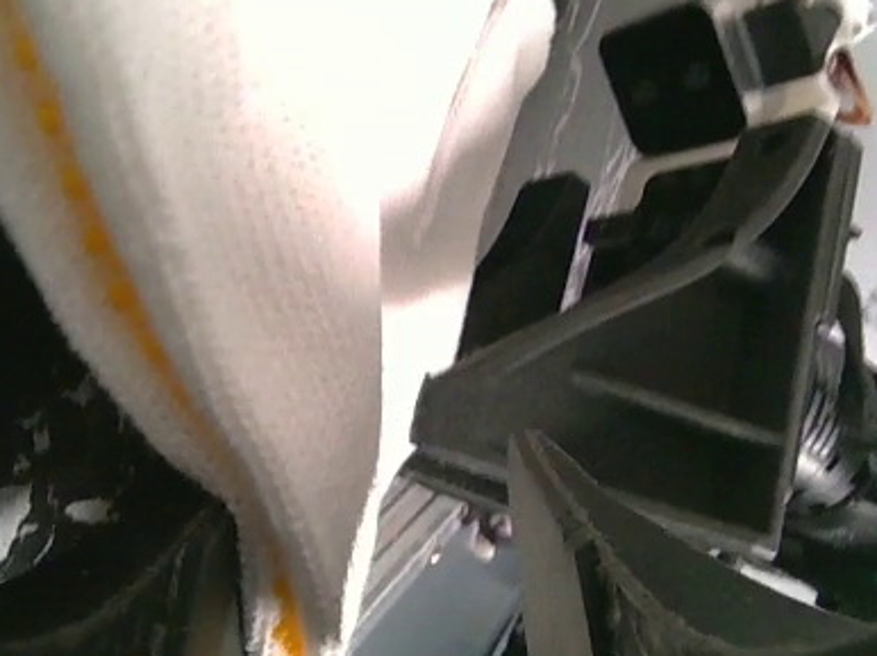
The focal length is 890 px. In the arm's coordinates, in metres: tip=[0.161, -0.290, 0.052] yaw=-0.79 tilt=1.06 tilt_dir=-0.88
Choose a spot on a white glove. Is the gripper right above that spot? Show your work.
White glove: pixel (196, 51)
Where the gripper would land: (204, 347)
Error right in the image ≈ -0.004 m
Error up in the image ≈ 0.073 m
Image right, in the arm's axes = (cos(yaw), sin(yaw)) = (cos(-0.79), sin(-0.79)) = (0.704, -0.710)
Image up, in the arm's axes = (-sin(yaw), cos(yaw)) = (0.710, 0.704)
Move = error right × image right + error up × image up = -0.004 × (0.704, -0.710) + 0.073 × (0.710, 0.704) = (0.049, 0.054) m
Target = tip + move = (0.161, -0.290) + (0.049, 0.054) = (0.210, -0.236) m
Distance to move = √(0.049² + 0.054²) = 0.073 m
Lined up (within 0.02 m)? 0.073 ≥ 0.02, so no
